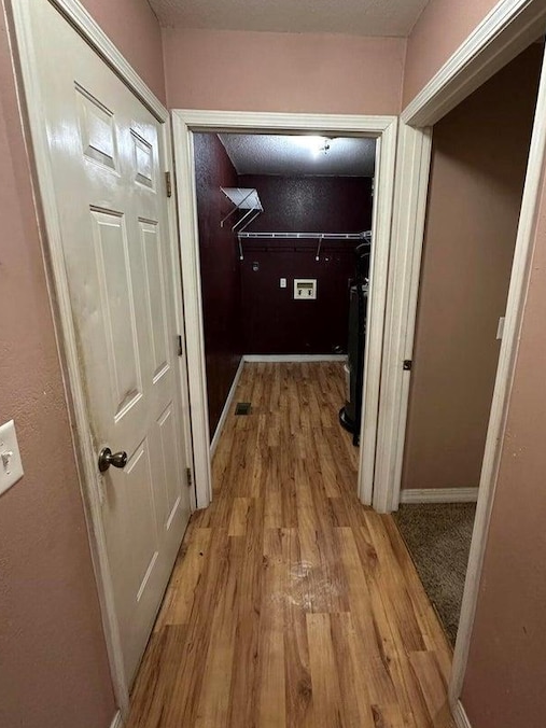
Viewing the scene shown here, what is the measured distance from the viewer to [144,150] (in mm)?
1363

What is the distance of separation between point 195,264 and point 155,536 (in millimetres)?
1218

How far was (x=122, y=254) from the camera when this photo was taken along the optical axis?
3.94 ft

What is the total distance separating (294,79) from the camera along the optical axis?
1539 millimetres

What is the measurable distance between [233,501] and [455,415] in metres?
1.41

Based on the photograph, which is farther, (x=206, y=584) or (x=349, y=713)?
(x=206, y=584)

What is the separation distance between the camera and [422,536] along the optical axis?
6.33 ft

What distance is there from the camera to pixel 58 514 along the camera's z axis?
0.88 meters

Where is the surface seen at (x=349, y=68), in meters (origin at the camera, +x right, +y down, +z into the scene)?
(0.34, -1.32, 1.53)

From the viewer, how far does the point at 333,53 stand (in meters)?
1.51

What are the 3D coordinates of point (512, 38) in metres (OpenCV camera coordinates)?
(0.62, -0.85, 0.86)

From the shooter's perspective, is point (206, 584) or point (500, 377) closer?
point (500, 377)

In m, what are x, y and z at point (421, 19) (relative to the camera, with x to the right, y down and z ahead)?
(0.59, -1.37, 1.33)

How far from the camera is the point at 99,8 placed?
3.32 ft

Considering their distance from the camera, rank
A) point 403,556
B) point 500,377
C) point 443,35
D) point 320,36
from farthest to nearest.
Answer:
point 403,556 → point 320,36 → point 443,35 → point 500,377

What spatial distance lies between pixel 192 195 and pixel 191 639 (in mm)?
1865

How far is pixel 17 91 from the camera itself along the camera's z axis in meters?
0.71

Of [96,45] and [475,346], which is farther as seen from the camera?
[475,346]

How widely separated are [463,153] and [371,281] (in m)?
0.74

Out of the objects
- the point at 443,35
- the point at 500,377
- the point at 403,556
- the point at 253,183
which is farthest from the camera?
the point at 253,183

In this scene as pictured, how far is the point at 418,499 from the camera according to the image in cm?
216

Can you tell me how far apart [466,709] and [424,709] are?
6.2 inches

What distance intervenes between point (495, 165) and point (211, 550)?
238 cm
